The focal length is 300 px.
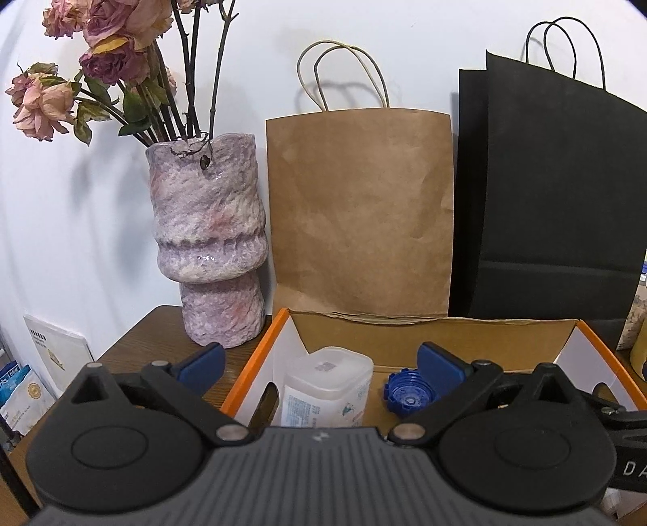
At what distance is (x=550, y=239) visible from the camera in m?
0.23

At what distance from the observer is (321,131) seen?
29.4 cm

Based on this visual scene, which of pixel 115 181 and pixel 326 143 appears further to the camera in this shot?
pixel 115 181

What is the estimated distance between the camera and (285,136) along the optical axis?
0.31 m

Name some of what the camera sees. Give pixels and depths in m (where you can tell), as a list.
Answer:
- clear tub (326, 387)
- brown bag (360, 211): 0.302 m
- blue cap (407, 399): 0.240 m
- box (595, 342)
- wooden bench (138, 348): 0.333 m
- mottled vase (210, 247): 0.285 m

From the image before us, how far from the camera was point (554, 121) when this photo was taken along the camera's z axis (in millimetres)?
194

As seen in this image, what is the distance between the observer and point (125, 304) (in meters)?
0.50

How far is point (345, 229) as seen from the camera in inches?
12.22

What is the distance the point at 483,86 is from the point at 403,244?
0.18m

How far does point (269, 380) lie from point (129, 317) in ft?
1.47

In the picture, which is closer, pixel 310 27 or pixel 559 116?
pixel 559 116

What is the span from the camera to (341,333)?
295 mm

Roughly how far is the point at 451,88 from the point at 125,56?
34.2 cm

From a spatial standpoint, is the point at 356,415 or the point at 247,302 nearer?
the point at 356,415

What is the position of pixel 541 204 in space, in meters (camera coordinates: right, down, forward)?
(0.206, -0.062, 0.224)

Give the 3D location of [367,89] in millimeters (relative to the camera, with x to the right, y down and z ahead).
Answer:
(54, -215, 310)

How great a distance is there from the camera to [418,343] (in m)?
0.28

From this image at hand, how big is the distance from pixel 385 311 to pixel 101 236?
0.51 meters
